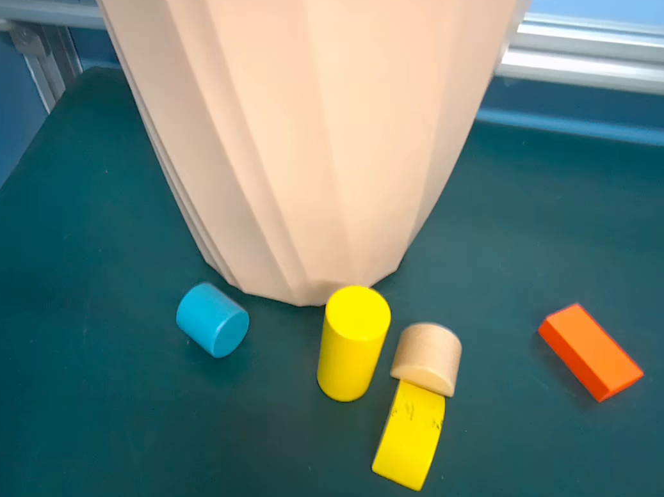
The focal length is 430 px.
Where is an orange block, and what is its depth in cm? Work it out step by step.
Pixel: (600, 364)
Opposite edges: (570, 368), (608, 335)
Apparent size = √((608 − 570)² + (368 − 335)²) = 50 px
Real size ≈ 2.7 cm
Distance = focal length × real size ÷ apparent size = 430 × 2.7 ÷ 50 = 23.2 cm
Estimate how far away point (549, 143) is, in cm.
35.7
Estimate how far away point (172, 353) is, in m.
0.244
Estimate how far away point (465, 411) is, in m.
0.228
